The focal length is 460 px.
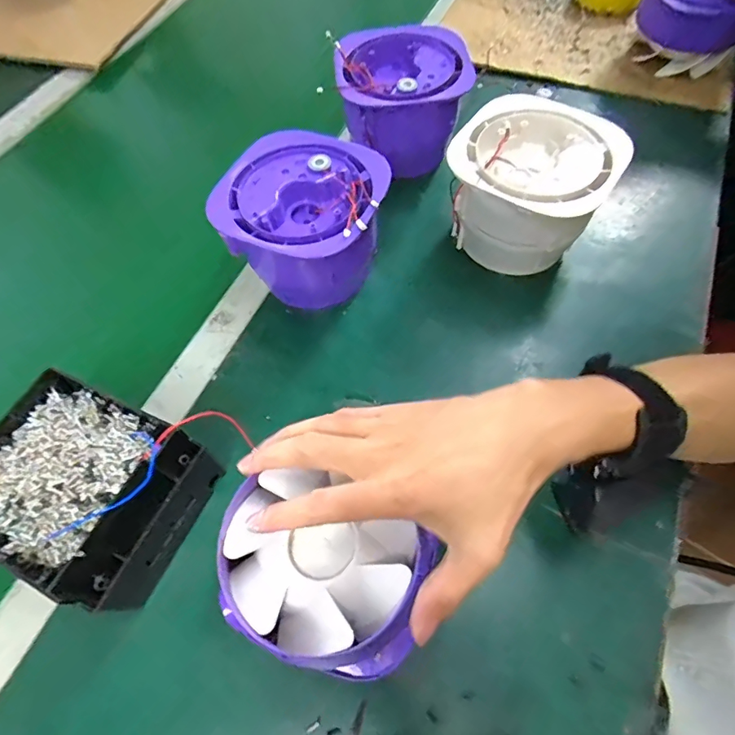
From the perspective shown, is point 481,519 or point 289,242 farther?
point 289,242

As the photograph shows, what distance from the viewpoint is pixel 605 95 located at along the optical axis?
0.576 m

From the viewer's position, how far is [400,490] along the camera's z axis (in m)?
0.229

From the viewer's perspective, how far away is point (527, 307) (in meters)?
0.446

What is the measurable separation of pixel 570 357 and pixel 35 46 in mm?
928

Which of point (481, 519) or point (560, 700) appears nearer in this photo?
point (481, 519)

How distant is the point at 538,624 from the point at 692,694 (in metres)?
0.128

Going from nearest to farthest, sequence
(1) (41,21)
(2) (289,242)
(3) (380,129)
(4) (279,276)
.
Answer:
(2) (289,242) → (4) (279,276) → (3) (380,129) → (1) (41,21)

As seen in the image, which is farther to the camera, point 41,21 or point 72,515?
point 41,21

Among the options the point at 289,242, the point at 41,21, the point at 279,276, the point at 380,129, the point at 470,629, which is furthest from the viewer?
the point at 41,21

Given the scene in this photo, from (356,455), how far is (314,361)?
7.58 inches

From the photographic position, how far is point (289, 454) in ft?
0.838

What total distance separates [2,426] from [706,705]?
53.5 cm

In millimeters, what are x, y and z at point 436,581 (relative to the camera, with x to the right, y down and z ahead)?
(35, 109, 232)

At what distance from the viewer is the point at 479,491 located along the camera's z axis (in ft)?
0.759

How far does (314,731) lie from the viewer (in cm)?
29.1

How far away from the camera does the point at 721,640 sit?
1.044ft

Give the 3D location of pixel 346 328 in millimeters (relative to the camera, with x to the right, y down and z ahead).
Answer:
(-20, -37, 440)

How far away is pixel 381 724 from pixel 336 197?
409mm

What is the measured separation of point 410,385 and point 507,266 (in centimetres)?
15.1

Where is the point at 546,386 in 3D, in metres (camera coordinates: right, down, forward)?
(0.103, 0.011, 0.263)

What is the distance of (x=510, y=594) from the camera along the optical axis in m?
0.322

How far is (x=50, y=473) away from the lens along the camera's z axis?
30.7cm
